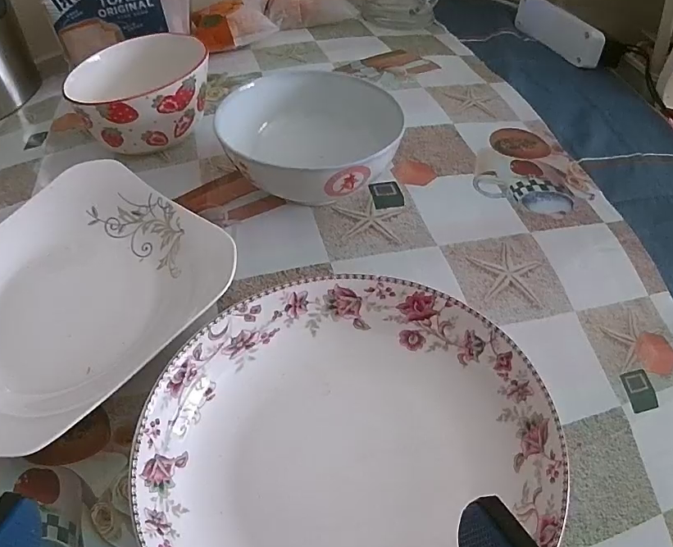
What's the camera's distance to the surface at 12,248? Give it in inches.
It's roughly 10.9 in from the lens.
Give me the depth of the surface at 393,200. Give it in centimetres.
About 32.6 cm.
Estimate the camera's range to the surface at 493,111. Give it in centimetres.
About 40.6 cm.
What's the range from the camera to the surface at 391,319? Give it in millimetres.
Around 244 mm.
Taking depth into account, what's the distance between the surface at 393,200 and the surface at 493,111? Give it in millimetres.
Roughly 158 mm.
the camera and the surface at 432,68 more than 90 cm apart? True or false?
false
